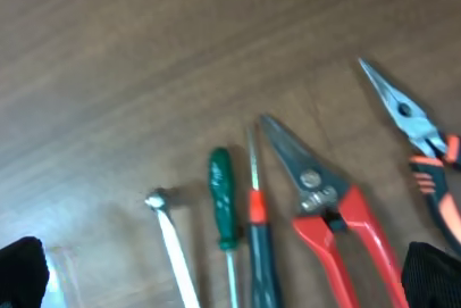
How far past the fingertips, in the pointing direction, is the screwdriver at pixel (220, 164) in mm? 160 mm or so.
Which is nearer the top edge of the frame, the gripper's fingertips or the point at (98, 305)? The gripper's fingertips are nearer the top of the frame than the point at (98, 305).
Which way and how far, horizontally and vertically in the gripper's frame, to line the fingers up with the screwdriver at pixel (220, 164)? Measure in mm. Aligning the claw with the screwdriver at pixel (220, 164) in the gripper's own frame takes 3 mm left and 68 mm down.
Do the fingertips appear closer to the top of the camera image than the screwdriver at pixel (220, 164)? No.
